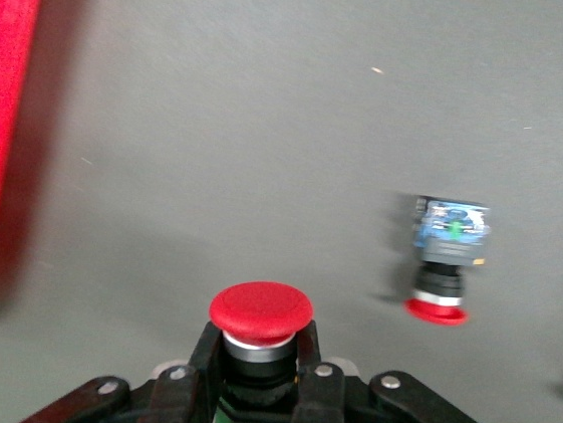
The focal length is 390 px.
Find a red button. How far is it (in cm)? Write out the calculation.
Pixel: (261, 313)
Opposite edges: (210, 313), (312, 313)
Span in pixels = 312 − 210 = 102 px
Physical span ≈ 3.6 cm
Distance from the camera = focal length × physical span / span in pixels = 390 × 3.6 / 102 = 13.8 cm
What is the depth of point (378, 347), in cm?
28.1
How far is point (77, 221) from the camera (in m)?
0.283
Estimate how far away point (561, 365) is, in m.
0.271
